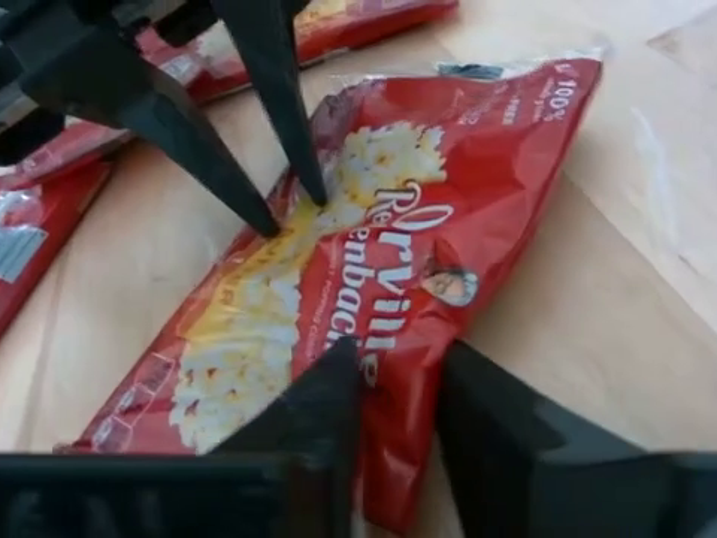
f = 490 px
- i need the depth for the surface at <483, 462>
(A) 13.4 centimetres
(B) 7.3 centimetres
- B
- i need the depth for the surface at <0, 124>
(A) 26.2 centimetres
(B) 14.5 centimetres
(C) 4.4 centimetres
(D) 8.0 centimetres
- B
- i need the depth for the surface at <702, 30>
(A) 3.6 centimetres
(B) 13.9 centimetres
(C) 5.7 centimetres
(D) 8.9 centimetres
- B
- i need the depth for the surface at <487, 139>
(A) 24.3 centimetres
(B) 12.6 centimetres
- B
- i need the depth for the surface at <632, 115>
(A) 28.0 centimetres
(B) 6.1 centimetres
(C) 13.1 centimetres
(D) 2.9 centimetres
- C
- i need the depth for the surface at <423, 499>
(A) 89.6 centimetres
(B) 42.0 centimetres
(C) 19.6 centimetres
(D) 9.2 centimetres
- D
